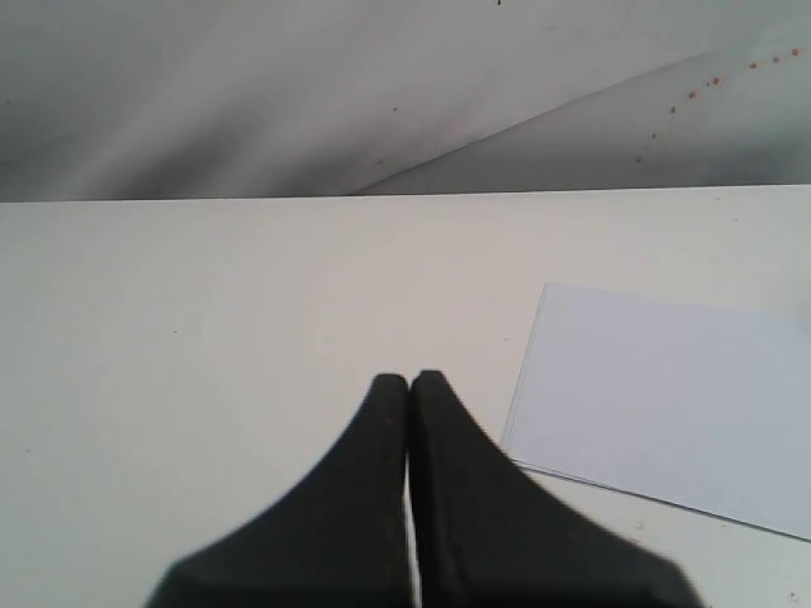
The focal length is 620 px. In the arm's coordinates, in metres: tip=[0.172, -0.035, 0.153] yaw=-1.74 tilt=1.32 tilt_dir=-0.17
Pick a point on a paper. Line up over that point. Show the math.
Paper: pixel (677, 404)
Going straight down, the gripper lands: below the image
Offset right in the image: about 0.181 m
Offset up in the image: about 0.215 m
Image right, in the arm's axes = (cos(yaw), sin(yaw)) = (cos(-1.74), sin(-1.74)) = (-0.168, -0.986)
Image up, in the arm's axes = (-sin(yaw), cos(yaw)) = (0.986, -0.168)
Move = offset right * image right + offset up * image up = 0.181 * (-0.168, -0.986) + 0.215 * (0.986, -0.168) = (0.182, -0.215) m
Goal = tip + move = (0.172, -0.035) + (0.182, -0.215) = (0.354, -0.250) m
Distance to move = sqrt(0.182^2 + (-0.215)^2) = 0.282 m
Lined up before the move (within 0.02 m)? 0.282 >= 0.02, so no
